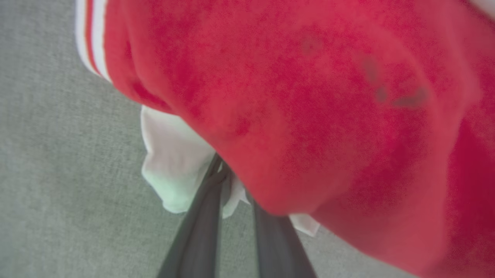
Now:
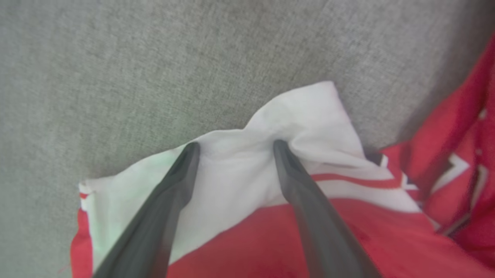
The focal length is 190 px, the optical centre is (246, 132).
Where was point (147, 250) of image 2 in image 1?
on the gripper
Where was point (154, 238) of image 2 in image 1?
on the gripper
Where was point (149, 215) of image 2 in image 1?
on the gripper
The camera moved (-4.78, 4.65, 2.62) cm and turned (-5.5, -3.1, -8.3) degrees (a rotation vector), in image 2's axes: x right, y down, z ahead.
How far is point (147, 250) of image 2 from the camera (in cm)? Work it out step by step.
Same point in image 1: it moves with the camera, so can't triangulate
Depth by eye ≈ 5.7 cm
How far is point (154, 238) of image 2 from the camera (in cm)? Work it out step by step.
Same point in image 1: it moves with the camera, so can't triangulate
Depth by eye ≈ 6.0 cm
